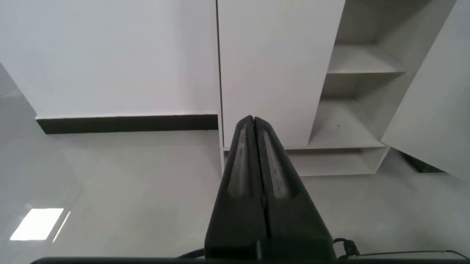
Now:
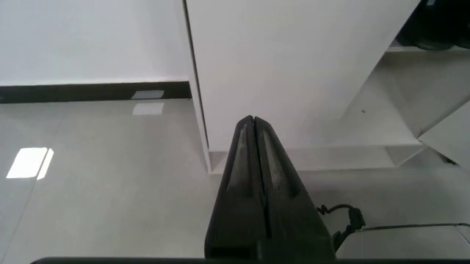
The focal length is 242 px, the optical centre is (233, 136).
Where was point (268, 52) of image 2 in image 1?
[260, 70]
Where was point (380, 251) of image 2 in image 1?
[366, 235]
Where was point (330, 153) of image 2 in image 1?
[318, 163]
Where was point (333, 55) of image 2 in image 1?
[301, 71]
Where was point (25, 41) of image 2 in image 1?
[93, 84]
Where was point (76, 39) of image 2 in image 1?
[128, 82]
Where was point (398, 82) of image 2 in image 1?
[362, 106]
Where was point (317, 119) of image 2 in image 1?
[300, 123]
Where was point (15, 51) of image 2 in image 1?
[83, 92]
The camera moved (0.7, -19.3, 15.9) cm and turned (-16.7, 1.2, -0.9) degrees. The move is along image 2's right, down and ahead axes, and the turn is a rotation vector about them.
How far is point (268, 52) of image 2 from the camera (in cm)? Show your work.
In image 1: (260, 70)
Lens distortion: small
With the camera's turn undone = (260, 70) rotated by (16.7, -1.2, 0.9) degrees = (260, -14)
Parallax in y = -14 - 52 = -66 px
Pixels from centre = -14 - 136 = -150 px
Depth = (focal length * move down - pixels from centre * move ahead) / parallax = (242 * (-19.3) - (-150) * 15.9) / (-66) = (-4670.6 - (-2385)) / (-66) = -2285.6 / (-66) = 34.6 cm
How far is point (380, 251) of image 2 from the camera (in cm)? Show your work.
In image 1: (366, 235)
Lens distortion: small
With the camera's turn undone = (366, 235) rotated by (16.7, -1.2, 0.9) degrees = (349, 161)
Parallax in y = 161 - 251 = -90 px
Pixels from centre = 161 - 136 = 25 px
Depth = (focal length * move down - pixels from centre * move ahead) / parallax = (242 * (-19.3) - 25 * 15.9) / (-90) = (-4670.6 - 397.5) / (-90) = -5068.1 / (-90) = 56.3 cm
